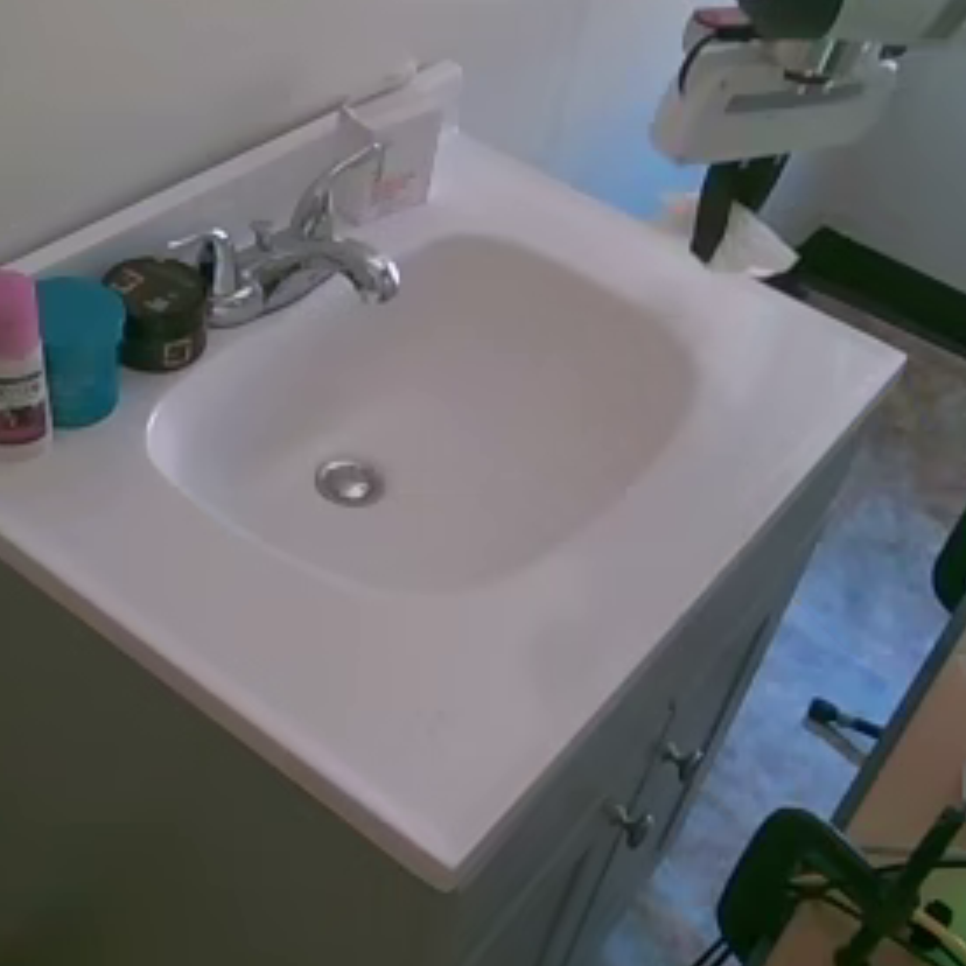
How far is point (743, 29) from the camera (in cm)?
90.1
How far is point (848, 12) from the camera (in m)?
0.776
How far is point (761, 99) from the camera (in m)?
0.940
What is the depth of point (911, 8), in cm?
78.3
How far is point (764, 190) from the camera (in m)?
1.022
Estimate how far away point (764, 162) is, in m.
1.004
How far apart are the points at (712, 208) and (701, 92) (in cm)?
12.9
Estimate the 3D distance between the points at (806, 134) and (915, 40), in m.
0.173
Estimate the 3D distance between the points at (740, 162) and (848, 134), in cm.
9.8
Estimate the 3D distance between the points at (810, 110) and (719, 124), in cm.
8.7
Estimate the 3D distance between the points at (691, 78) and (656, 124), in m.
0.042
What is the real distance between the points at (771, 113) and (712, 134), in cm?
5.2
